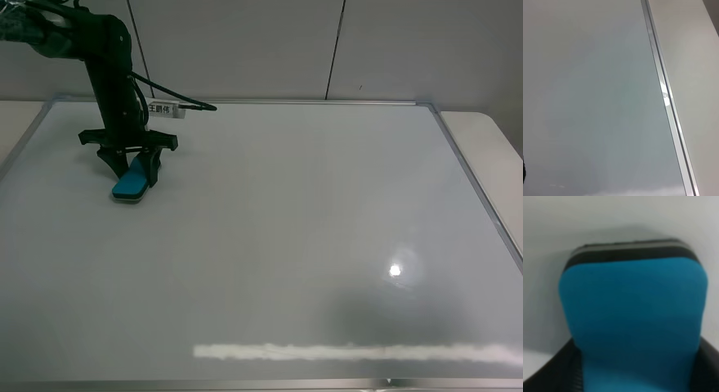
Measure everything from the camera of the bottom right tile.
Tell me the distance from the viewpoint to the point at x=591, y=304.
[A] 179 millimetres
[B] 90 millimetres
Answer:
B
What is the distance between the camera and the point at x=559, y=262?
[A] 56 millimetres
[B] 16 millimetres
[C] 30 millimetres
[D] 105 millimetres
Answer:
D
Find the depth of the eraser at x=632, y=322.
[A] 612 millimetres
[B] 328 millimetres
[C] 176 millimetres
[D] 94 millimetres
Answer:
D
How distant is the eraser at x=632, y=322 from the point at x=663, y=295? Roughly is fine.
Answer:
16 millimetres
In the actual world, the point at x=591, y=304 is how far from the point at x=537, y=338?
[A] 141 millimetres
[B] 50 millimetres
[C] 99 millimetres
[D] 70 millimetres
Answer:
B
